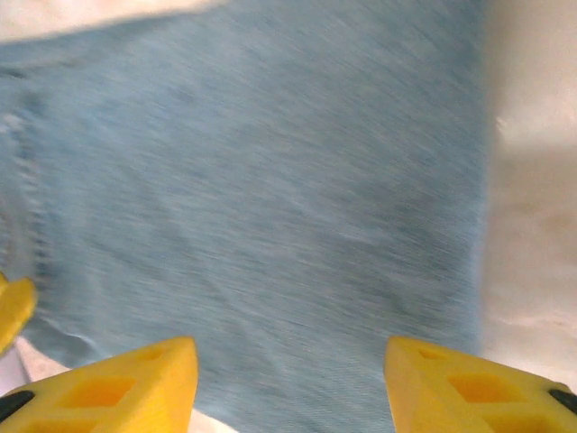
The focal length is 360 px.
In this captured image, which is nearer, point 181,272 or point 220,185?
point 220,185

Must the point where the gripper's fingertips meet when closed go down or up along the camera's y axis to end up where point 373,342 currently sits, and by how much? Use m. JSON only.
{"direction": "down", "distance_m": 0.022}

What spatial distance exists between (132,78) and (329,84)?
124 mm

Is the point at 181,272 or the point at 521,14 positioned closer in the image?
the point at 521,14

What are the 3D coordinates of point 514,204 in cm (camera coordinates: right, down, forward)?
(7.5, -0.5, 11.7)

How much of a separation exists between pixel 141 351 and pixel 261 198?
10.5 centimetres

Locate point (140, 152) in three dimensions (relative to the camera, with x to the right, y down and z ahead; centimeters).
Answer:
(-9.1, -4.1, 21.7)

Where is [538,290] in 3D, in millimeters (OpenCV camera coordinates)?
(87, 24, 122)

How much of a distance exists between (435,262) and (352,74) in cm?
7.9

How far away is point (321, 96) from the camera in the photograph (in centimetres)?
14.2

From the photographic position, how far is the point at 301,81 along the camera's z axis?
144mm

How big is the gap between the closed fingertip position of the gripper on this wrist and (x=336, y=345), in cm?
9.4

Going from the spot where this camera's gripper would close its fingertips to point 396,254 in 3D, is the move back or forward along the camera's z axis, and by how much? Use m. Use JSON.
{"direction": "forward", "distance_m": 0.053}

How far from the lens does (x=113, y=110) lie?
21.8cm

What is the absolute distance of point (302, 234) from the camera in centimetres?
16.9

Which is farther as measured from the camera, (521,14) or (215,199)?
(215,199)

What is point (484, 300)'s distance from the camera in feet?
0.44

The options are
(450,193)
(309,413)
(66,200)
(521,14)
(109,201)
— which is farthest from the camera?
(66,200)

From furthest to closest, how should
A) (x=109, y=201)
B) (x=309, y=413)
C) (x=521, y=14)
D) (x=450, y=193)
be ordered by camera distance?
(x=109, y=201), (x=309, y=413), (x=450, y=193), (x=521, y=14)

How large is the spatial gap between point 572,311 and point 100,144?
0.27m

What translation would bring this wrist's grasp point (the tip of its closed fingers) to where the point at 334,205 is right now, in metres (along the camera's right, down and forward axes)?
(0.019, -0.042, 0.062)

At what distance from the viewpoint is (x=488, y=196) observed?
0.396 ft

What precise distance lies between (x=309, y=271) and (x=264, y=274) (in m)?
0.03

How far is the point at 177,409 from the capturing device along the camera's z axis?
7.9 cm

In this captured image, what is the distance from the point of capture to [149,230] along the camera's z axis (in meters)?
0.24

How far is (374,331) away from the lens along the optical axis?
0.541 feet

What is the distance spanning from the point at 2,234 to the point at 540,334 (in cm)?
46.5
